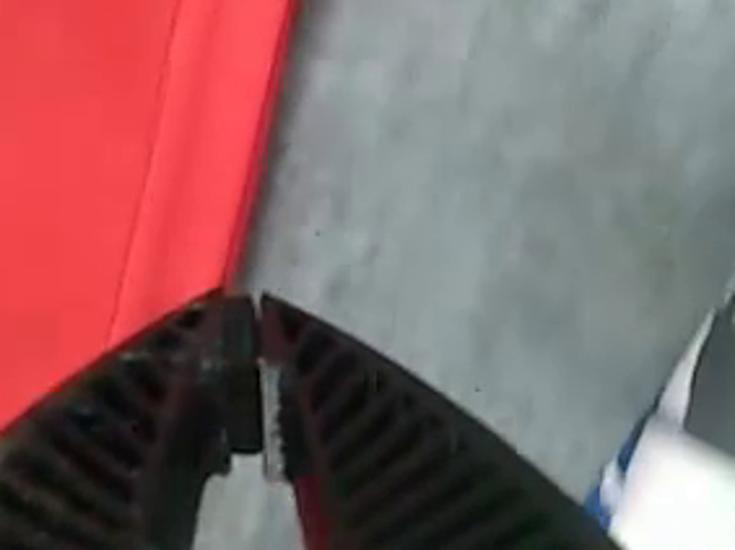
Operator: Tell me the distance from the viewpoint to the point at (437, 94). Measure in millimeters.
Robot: 207 mm.
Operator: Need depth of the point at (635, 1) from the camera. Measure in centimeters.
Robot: 20.9 cm.
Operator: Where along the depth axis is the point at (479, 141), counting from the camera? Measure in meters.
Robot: 0.210 m.
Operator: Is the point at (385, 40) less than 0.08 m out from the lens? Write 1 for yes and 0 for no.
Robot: 0
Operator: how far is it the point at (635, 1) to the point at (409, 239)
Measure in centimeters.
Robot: 5.9 cm.
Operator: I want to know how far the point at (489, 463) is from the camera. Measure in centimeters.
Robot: 10.8 cm.
